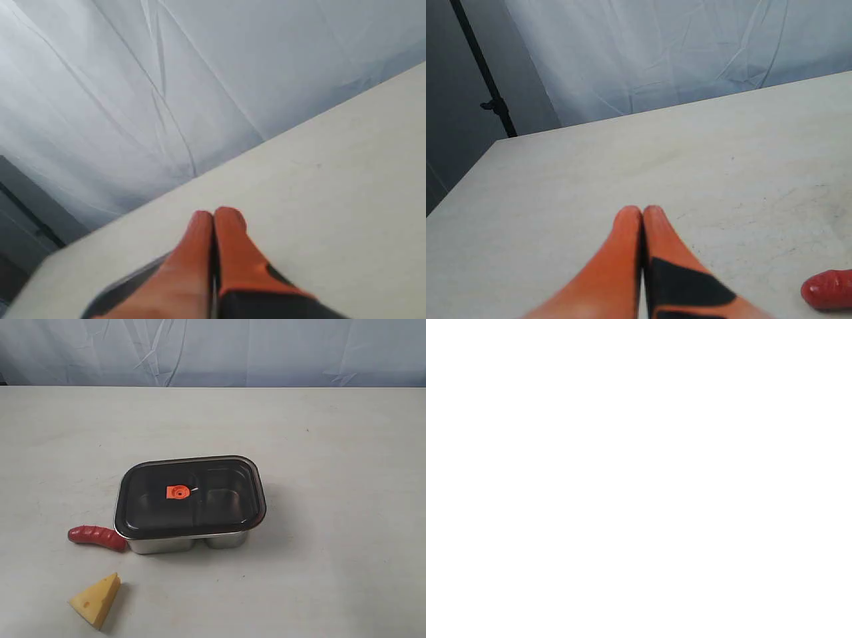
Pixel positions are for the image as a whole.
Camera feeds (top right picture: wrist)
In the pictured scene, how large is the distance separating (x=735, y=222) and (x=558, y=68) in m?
0.517

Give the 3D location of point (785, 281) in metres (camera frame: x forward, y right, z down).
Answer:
(0.297, 0.132, 0.124)

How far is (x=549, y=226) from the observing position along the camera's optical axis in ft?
1.449

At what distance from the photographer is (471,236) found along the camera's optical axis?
1.523 feet

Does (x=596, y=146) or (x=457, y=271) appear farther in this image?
(x=596, y=146)

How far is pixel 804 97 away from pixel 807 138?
144 mm

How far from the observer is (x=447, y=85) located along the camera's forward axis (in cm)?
92.8

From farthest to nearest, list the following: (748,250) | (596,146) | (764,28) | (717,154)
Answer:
(764,28) > (596,146) > (717,154) > (748,250)

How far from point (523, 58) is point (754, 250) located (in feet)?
1.971

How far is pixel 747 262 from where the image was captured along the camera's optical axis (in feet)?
1.058

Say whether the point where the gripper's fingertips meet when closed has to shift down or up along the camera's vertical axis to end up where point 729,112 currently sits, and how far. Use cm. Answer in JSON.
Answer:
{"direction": "up", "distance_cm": 9.1}

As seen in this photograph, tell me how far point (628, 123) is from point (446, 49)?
0.559m

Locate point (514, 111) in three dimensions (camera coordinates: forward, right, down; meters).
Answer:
(0.778, -0.293, -0.077)

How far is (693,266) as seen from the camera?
0.256ft

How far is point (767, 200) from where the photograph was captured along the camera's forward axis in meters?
0.389

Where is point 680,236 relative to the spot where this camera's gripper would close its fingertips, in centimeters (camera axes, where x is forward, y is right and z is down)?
(25.3, 4.6, 7.2)

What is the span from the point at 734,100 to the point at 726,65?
105 mm

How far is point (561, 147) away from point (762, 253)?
1.434 ft

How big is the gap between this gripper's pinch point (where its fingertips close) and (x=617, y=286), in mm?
51

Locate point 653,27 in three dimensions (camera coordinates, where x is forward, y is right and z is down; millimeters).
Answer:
(678, 31, -241)

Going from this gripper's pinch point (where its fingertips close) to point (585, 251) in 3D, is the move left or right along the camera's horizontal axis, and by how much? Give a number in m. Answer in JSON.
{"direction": "left", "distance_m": 0.063}

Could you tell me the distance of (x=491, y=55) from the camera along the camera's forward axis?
0.710 metres

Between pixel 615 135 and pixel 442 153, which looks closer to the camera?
pixel 615 135

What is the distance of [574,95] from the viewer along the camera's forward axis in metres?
0.752

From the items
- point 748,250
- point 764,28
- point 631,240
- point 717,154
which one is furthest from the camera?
point 764,28

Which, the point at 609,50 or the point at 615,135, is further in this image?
the point at 609,50

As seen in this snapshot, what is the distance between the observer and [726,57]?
70.6 centimetres
